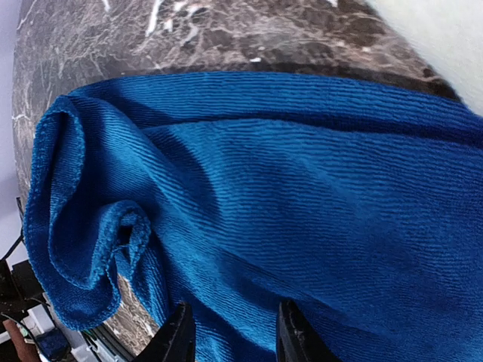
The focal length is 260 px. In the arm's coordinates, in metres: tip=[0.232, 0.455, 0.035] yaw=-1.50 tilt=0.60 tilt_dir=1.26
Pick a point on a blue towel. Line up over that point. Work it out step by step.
Blue towel: at (237, 192)
Going straight down, the gripper lands at: (244, 303)
Offset right in the image ~ 0.000 m
Offset up in the image ~ 0.049 m
Image right, in the arm's axes = (cos(yaw), sin(yaw)) = (cos(-1.50), sin(-1.50)) = (0.071, -0.997)
Image up, in the arm's axes = (-sin(yaw), cos(yaw)) = (0.997, 0.071)
Move = offset right * image right + offset up * image up = 0.000 * (0.071, -0.997) + 0.049 * (0.997, 0.071) = (0.049, 0.003) m
Target = tip + move = (0.232, 0.455) + (0.049, 0.003) = (0.281, 0.458) m
Distance to move = sqrt(0.049**2 + 0.003**2) = 0.049 m
Lined up to begin with (within 0.02 m)? 0.049 >= 0.02, so no
